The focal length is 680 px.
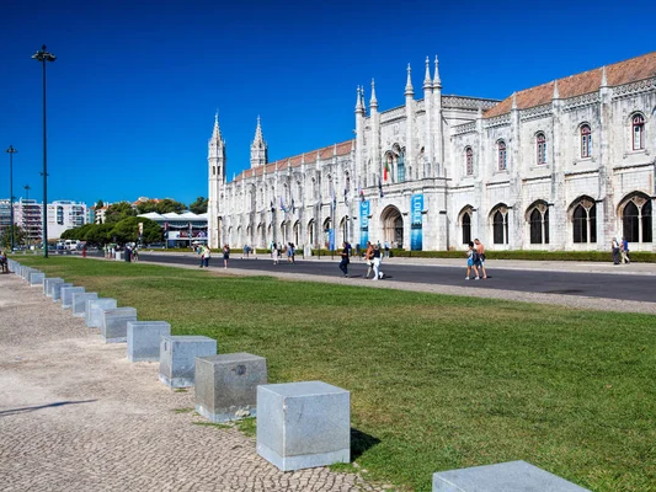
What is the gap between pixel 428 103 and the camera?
55860mm

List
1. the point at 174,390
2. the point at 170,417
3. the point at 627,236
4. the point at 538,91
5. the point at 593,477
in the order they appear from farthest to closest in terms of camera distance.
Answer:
the point at 538,91 > the point at 627,236 > the point at 174,390 > the point at 170,417 > the point at 593,477

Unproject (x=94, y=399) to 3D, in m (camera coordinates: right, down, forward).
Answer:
(-2.72, 1.78, 7.93)

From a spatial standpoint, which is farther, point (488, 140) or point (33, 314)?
point (488, 140)

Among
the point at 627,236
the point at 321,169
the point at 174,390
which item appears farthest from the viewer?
the point at 321,169

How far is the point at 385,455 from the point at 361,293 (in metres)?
15.2

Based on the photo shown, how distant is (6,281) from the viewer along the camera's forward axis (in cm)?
3328

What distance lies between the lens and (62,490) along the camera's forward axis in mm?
4996

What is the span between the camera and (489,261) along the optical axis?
4342 centimetres

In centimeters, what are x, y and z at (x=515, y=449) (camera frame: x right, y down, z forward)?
(152, 165, 548)

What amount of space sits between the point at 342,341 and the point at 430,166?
1801 inches

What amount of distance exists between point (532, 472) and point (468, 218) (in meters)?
52.2

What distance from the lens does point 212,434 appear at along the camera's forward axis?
636cm

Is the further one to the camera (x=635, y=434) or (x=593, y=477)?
(x=635, y=434)

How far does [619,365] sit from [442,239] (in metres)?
47.0

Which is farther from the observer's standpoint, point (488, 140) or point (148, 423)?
point (488, 140)

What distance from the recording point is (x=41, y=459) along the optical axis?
5.71m

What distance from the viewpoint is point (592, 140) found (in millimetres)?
42805

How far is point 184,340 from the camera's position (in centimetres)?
862

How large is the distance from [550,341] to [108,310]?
7.86 meters

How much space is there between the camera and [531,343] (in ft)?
34.1

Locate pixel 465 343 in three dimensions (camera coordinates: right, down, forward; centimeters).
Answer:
(215, 152, 1054)

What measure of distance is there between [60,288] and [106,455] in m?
15.3
